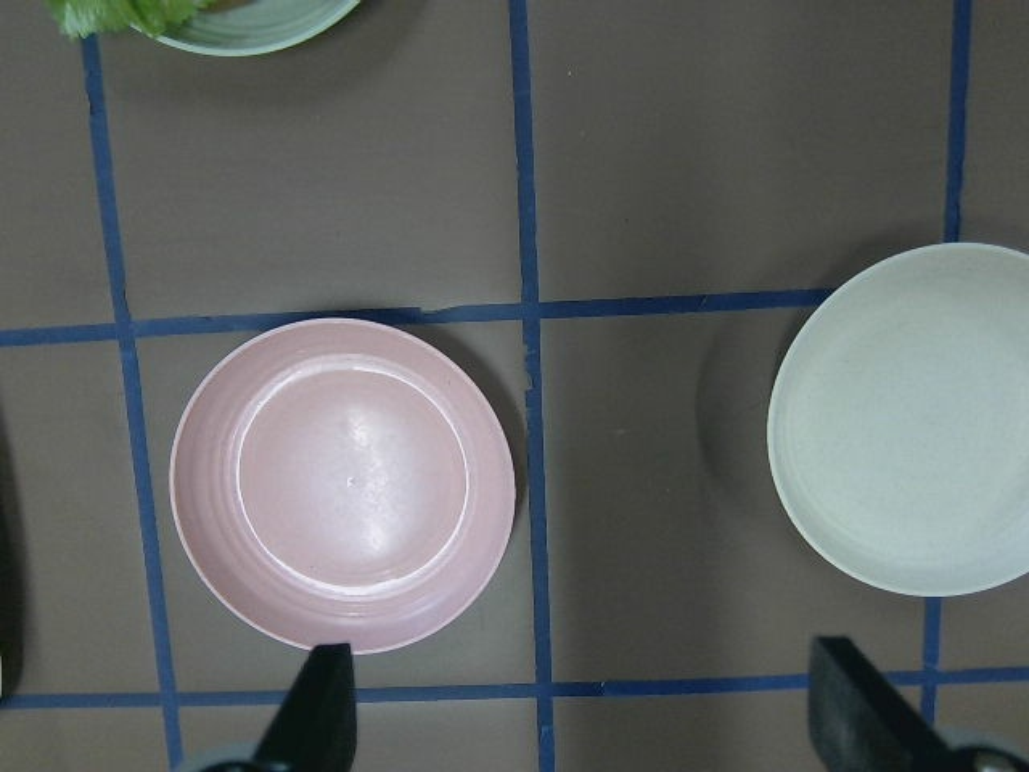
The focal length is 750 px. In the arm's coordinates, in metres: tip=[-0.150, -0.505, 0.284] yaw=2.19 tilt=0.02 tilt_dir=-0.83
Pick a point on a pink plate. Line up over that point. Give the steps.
Pink plate: pixel (344, 478)
Spot straight below the gripper: (551, 427)
Error right in the image ~ -0.127 m
Error up in the image ~ -0.030 m
Image right, in the arm's axes = (cos(yaw), sin(yaw)) = (cos(2.19), sin(2.19)) = (-0.580, 0.814)
Image up, in the arm's axes = (-sin(yaw), cos(yaw)) = (-0.814, -0.580)
Move = error right * image right + error up * image up = -0.127 * (-0.580, 0.814) + (-0.030) * (-0.814, -0.580) = (0.098, -0.086) m
Goal = tip + move = (-0.150, -0.505) + (0.098, -0.086) = (-0.052, -0.591) m
Distance to move = sqrt(0.098**2 + (-0.086)**2) = 0.130 m
Lined up before moving (within 0.02 m)? 0.130 >= 0.02, so no
